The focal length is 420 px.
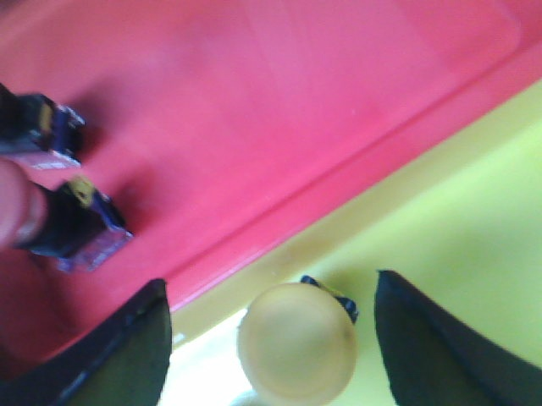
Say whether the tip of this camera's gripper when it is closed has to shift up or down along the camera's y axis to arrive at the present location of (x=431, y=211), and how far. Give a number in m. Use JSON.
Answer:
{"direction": "up", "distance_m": 0.023}

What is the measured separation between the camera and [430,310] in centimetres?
9.2

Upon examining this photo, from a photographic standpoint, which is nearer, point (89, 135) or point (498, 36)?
point (498, 36)

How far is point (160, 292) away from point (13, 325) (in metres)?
0.137

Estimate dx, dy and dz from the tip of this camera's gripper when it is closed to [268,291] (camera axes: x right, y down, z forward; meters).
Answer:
(-0.003, 0.000, 0.021)

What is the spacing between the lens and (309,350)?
12.9 centimetres

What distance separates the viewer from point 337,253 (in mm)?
209

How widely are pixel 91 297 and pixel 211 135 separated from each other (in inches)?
4.35

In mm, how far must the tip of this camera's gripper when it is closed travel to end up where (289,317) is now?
18

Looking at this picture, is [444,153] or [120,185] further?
[120,185]

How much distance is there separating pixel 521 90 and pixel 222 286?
160 millimetres

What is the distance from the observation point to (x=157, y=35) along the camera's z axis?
0.263 meters

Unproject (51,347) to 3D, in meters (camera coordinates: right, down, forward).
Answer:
(-0.108, 0.077, 0.209)

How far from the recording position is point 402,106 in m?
0.220

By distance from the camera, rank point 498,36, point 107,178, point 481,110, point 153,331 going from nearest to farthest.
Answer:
point 153,331, point 481,110, point 498,36, point 107,178

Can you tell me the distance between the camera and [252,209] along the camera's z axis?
0.224 m

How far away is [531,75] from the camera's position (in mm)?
188

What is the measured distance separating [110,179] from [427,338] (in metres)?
0.206

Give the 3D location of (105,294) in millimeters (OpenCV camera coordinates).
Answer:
(-88, 55, 227)

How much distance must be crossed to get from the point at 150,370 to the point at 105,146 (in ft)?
0.597

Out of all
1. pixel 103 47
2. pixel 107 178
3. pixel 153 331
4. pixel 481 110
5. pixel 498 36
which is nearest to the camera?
pixel 153 331

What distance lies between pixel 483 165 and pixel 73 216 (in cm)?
19.5

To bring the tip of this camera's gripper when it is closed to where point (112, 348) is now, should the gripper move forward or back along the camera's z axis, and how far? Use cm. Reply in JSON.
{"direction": "back", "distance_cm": 3.6}

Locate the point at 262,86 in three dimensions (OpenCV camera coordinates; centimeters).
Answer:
(-0.3, -6.1, 24.0)

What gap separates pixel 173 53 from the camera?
257 mm

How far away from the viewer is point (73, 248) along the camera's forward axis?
0.663 ft

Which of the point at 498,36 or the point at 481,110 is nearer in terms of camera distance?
the point at 481,110
